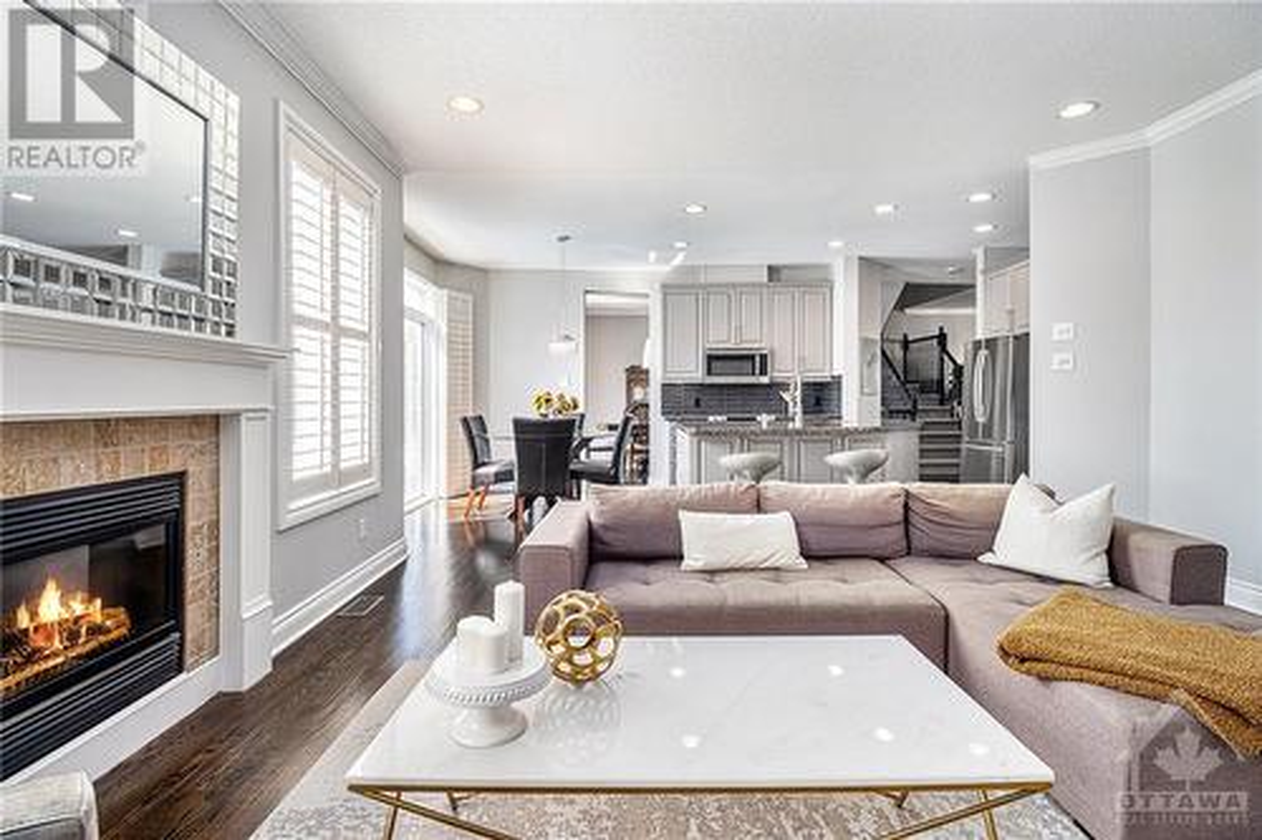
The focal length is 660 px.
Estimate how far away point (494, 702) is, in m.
1.309
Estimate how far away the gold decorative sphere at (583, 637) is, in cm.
152.2
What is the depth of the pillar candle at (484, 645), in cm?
135.4
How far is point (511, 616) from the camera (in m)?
1.442
